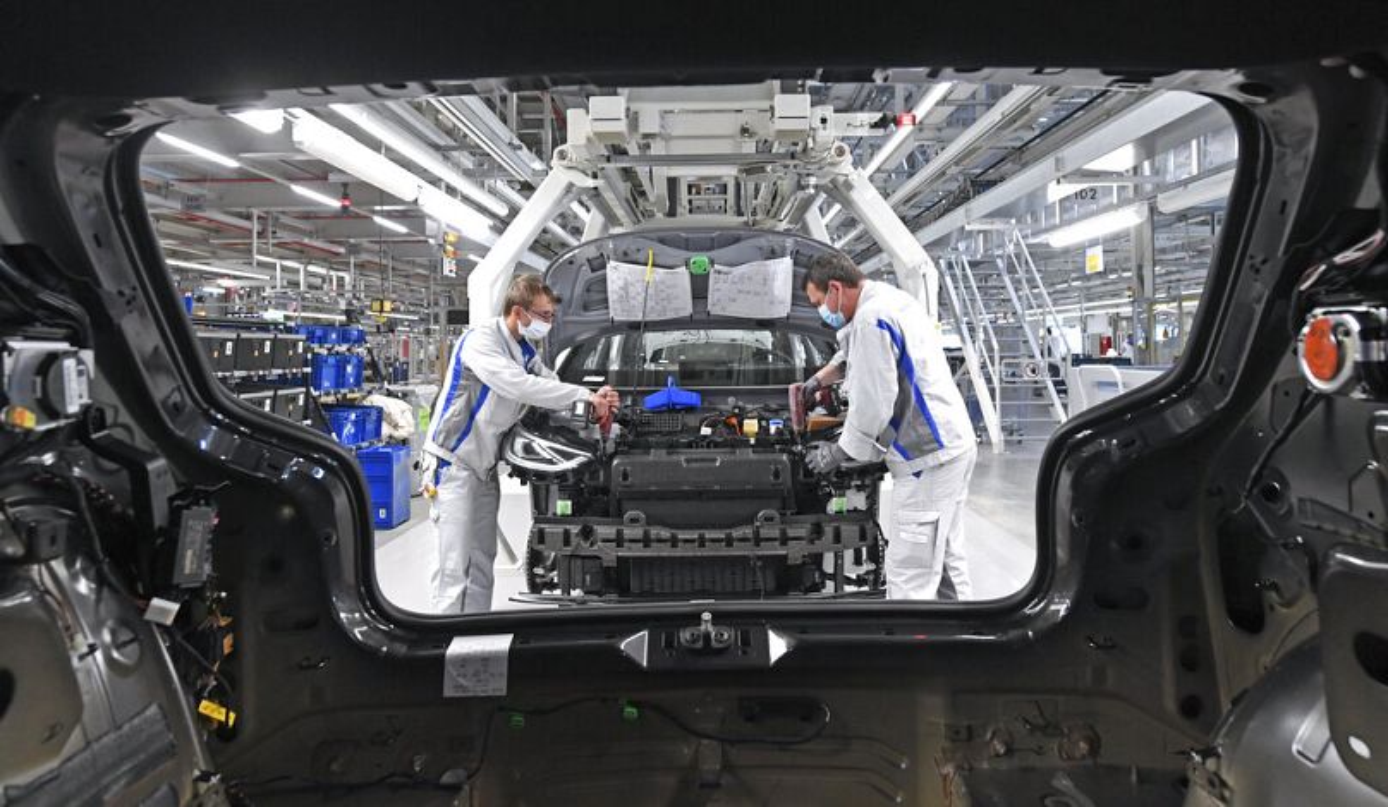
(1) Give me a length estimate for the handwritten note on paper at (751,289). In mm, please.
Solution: Estimated 414 mm.
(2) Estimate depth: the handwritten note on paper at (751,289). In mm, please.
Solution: Depth: 4484 mm.
